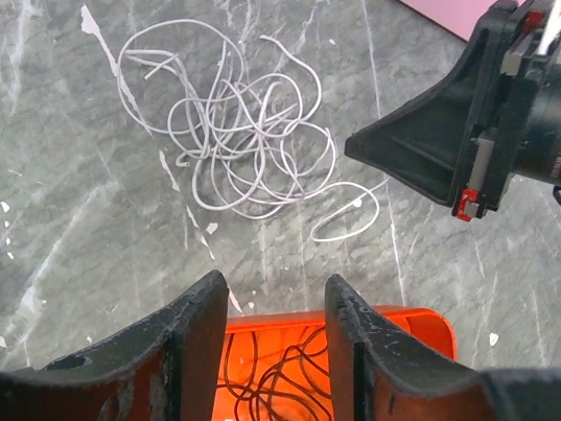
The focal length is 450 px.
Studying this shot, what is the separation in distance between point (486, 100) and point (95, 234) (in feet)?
0.80

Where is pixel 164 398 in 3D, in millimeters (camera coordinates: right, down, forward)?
(-20, 33, 78)

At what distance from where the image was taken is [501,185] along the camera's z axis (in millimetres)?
219

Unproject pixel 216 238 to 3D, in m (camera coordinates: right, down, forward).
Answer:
(-0.044, 0.020, 0.315)

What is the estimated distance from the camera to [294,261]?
1.072 ft

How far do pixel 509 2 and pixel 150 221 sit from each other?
0.796ft

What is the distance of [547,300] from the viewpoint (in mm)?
379

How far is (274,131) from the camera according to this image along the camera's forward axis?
33.9 centimetres

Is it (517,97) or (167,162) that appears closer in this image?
(517,97)

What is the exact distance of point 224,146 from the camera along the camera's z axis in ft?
1.07

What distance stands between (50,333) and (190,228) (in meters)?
0.11

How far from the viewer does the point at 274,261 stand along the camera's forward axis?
0.32 meters

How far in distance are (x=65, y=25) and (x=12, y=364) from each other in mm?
222

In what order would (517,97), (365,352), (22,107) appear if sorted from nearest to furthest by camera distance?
(365,352) → (517,97) → (22,107)

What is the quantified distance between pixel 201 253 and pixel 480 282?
0.23m

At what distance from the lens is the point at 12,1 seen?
306 millimetres

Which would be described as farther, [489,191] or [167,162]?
[167,162]

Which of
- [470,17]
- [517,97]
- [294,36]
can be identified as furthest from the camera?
[470,17]

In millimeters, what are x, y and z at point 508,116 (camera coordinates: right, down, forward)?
(102, -42, 200)

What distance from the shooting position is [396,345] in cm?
8.5

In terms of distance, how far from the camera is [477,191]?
9.09 inches

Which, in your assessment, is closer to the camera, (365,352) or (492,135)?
(365,352)

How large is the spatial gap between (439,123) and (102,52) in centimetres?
22.8
